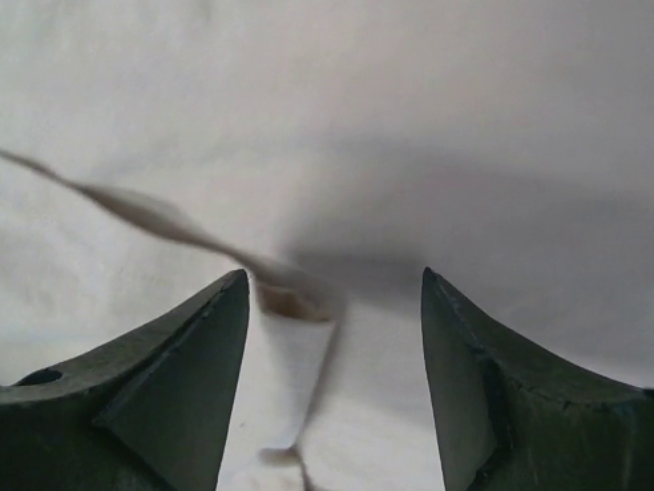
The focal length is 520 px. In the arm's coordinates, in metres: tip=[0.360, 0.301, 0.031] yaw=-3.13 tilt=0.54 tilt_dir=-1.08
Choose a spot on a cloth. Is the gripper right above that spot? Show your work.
Cloth: pixel (504, 96)
Going straight down, the gripper lands at: (345, 263)
Gap right in the picture: about 0.042 m
Gap up in the picture: about 0.053 m
Picture right, in the arm's axes = (cos(yaw), sin(yaw)) = (cos(-3.13), sin(-3.13)) = (-1.000, -0.012)
Picture up, in the arm's axes = (-sin(yaw), cos(yaw)) = (0.012, -1.000)
Move = gap right * picture right + gap up * picture up = 0.042 * (-1.000, -0.012) + 0.053 * (0.012, -1.000) = (-0.041, -0.054) m
Goal = tip + move = (0.360, 0.301) + (-0.041, -0.054) = (0.319, 0.247) m
Distance to move = sqrt((-0.041)^2 + (-0.054)^2) = 0.068 m
Lined up (within 0.02 m)? 0.068 >= 0.02, so no
